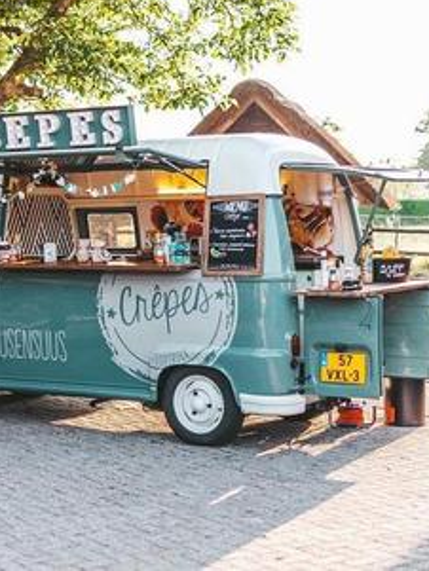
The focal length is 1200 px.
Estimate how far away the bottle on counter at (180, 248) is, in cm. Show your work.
Endpoints: (180, 232), (180, 265)
True size ≈ 28.2 cm
Size in the image = 265 − 232 = 33 px
Depth = focal length × true size ÷ size in the image = 1200 × 28.2 ÷ 33 = 1025.5 cm
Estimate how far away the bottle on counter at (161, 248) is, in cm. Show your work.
Endpoints: (160, 233), (160, 265)
True size ≈ 27.1 cm
Size in the image = 265 − 233 = 32 px
Depth = focal length × true size ÷ size in the image = 1200 × 27.1 ÷ 32 = 1016.2 cm
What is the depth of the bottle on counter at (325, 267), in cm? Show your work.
Endpoints: (326, 250), (324, 289)
True size ≈ 32.0 cm
Size in the image = √((326 − 324)² + (289 − 250)²) = 39 px
Depth = focal length × true size ÷ size in the image = 1200 × 32.0 ÷ 39 = 984.6 cm
